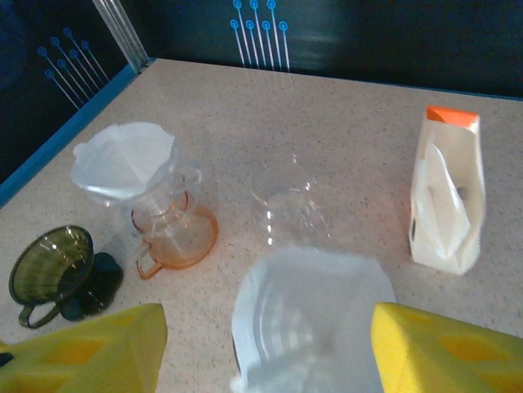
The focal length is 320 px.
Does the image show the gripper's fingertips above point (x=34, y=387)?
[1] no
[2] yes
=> [2] yes
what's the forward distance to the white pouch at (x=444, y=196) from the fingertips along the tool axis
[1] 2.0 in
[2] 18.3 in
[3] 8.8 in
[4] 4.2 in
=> [3] 8.8 in
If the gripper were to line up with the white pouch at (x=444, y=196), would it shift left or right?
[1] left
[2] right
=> [2] right
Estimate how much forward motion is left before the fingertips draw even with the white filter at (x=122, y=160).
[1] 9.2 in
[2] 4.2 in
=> [1] 9.2 in
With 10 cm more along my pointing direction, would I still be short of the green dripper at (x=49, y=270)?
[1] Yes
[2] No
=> [1] Yes
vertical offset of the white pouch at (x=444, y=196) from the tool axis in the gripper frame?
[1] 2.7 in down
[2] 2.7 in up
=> [1] 2.7 in down
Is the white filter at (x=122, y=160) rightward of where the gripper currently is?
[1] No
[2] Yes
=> [1] No
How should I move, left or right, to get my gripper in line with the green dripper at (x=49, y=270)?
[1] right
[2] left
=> [2] left
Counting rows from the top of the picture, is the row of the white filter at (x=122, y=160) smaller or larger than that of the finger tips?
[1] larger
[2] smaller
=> [2] smaller
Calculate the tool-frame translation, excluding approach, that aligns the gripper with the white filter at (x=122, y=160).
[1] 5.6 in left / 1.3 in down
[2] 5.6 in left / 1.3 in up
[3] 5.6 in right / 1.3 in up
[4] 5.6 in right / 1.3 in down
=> [1] 5.6 in left / 1.3 in down
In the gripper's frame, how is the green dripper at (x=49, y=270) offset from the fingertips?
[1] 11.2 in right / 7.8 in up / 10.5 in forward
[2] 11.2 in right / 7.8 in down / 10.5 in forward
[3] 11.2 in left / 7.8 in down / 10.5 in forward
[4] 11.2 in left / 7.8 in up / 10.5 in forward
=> [3] 11.2 in left / 7.8 in down / 10.5 in forward
